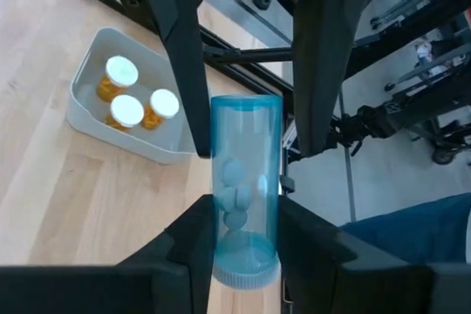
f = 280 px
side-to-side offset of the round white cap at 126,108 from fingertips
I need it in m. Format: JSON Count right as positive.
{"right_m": -0.137}
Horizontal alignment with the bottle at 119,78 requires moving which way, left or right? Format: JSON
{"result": "left"}
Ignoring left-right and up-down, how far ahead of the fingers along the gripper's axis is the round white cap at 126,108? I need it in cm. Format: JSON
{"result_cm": 28.6}
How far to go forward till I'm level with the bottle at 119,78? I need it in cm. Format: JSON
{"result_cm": 30.6}
